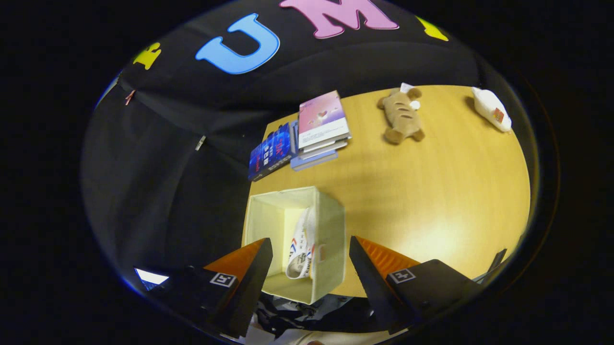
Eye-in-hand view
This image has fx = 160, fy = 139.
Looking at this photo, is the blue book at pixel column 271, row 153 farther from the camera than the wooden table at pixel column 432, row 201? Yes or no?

yes

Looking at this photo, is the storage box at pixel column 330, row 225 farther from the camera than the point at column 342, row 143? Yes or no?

no

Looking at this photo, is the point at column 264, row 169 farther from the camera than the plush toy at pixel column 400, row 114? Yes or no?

yes

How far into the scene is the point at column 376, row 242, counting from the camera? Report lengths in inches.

Estimated at 13.7 in.

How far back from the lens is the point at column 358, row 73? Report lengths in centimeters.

I'd say 48.8 cm.

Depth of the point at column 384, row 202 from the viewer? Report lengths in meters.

Approximately 0.375 m.

